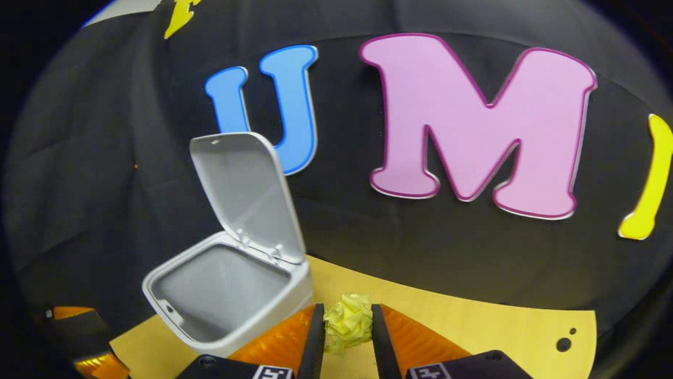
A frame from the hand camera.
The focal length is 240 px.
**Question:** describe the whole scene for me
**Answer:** A gripper with orange and black fingers is holding a crumpled yellow-green wad over a light wooden surface. To its left is a small grey bin with its lid open. Behind is a black cloth backdrop with big colourful letters on it, including a blue U and a pink M.

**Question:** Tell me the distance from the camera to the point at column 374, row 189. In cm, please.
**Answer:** approx. 43.5 centimeters

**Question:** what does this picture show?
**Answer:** A wrist-camera view of a gripper holding a crumpled yellow-green wad next to a small open grey bin, in front of a black backdrop with colourful letters.

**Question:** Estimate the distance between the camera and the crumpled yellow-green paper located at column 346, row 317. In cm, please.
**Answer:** approx. 11.6 centimeters

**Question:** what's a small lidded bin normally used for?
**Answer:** Holding trash

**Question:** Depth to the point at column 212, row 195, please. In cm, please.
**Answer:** approx. 33.6 centimeters

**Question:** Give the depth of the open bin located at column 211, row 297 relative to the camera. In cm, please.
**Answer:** approx. 33.9 centimeters

